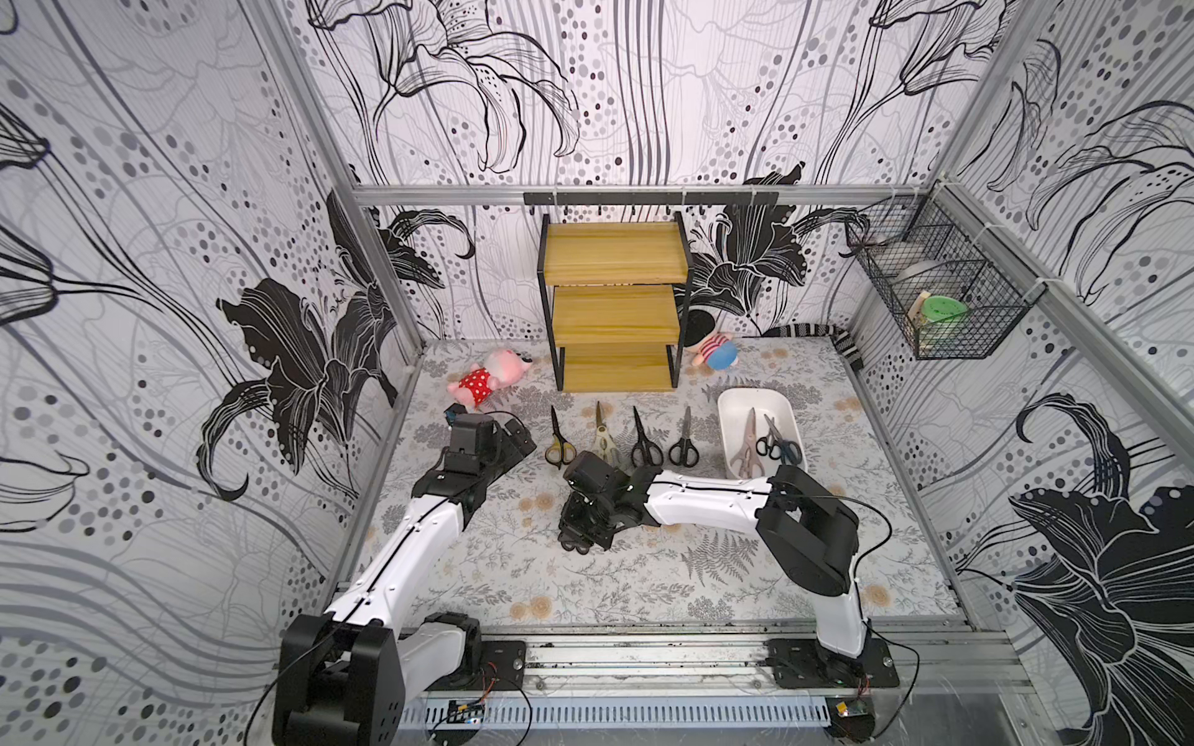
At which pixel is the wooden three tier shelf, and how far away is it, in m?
(614, 291), 1.134 m
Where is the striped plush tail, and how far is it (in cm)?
(841, 337), 123.4 cm
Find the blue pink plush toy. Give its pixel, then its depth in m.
(719, 352), 1.138 m
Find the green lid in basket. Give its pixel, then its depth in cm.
(935, 308), 81.0 cm
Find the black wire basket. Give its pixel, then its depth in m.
(953, 288), 0.912 m
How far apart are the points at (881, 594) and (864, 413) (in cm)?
42.6
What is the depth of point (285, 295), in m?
0.77
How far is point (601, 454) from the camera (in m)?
1.00
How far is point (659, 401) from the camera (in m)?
1.11
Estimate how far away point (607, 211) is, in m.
0.99
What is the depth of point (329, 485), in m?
0.90
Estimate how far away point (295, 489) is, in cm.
80.8
